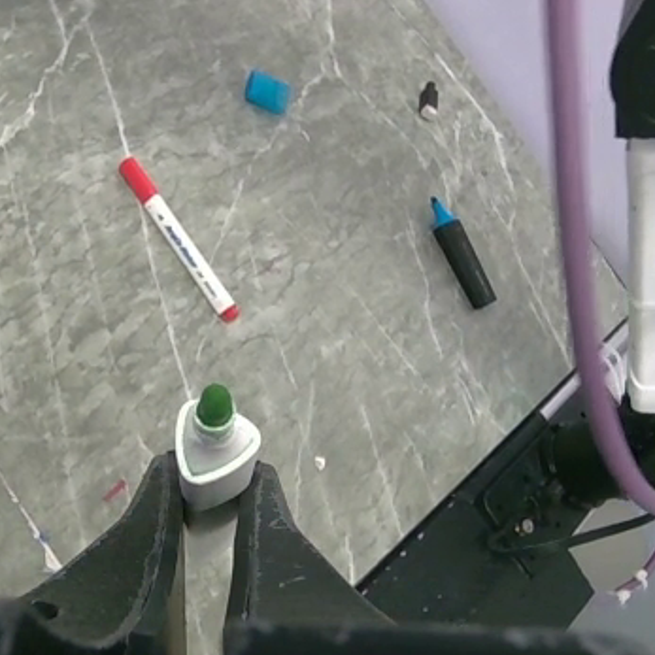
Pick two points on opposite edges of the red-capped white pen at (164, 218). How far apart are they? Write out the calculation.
Actual size ≈ 12.2 cm
Opposite edges: (125, 161), (233, 318)
Size in pixels = sqrt((233 - 125)^2 + (318 - 161)^2) = 191 px
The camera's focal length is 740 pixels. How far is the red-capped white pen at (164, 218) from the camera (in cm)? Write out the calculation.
Distance from the camera = focal length * actual size / size in pixels = 740 * 12.2 / 191 = 47.3 cm
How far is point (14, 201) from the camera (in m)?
0.43
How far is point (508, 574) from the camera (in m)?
0.51
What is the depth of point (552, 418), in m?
0.59
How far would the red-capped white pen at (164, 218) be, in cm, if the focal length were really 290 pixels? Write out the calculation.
Distance from the camera = focal length * actual size / size in pixels = 290 * 12.2 / 191 = 18.5 cm
